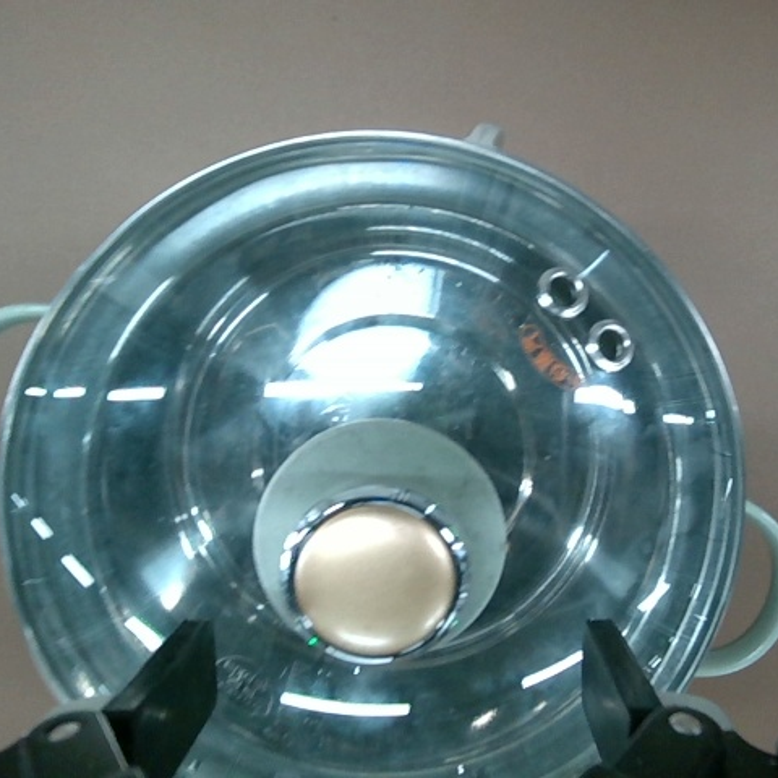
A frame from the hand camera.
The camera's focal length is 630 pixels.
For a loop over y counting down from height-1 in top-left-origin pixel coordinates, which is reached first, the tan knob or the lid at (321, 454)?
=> The tan knob.
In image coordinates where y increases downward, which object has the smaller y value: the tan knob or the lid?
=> The lid.
